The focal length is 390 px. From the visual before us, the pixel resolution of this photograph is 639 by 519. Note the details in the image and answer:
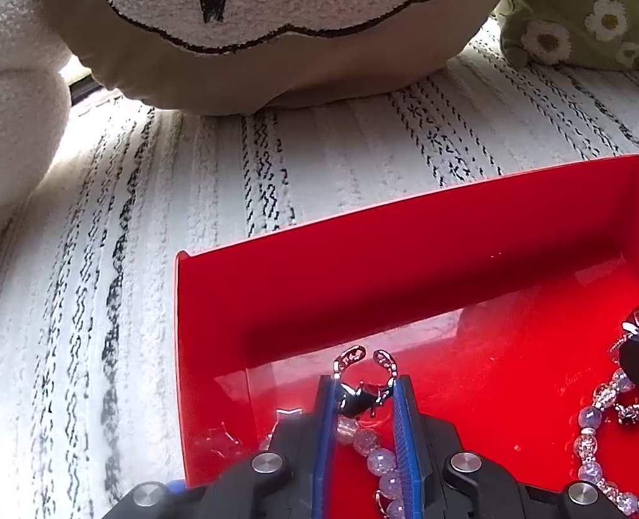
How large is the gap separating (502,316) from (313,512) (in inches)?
4.85

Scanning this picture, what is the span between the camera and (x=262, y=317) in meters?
0.158

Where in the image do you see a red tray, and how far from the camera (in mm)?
(422, 263), 154 mm

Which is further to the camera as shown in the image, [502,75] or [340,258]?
[502,75]

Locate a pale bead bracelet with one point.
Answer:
[391, 504]

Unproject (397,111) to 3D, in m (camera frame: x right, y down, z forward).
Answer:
(0.052, -0.103, 0.254)

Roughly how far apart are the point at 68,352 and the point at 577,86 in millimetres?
418

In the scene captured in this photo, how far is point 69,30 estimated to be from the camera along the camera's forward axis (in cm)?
20.4

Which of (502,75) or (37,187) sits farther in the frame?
(37,187)

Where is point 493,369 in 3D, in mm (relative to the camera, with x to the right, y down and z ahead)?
(70, 44, 142)

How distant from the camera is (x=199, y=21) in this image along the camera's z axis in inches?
7.64

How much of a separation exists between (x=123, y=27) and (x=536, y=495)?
0.969ft

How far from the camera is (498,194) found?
136 mm

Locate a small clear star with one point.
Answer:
(289, 416)

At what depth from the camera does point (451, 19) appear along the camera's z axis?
225 mm

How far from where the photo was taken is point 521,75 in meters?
0.269

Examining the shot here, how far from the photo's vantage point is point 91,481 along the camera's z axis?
14.2cm

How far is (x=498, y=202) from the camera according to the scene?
13.8 cm

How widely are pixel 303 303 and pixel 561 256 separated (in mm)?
125

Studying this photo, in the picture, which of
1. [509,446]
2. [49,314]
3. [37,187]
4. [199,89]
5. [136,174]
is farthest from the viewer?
[37,187]
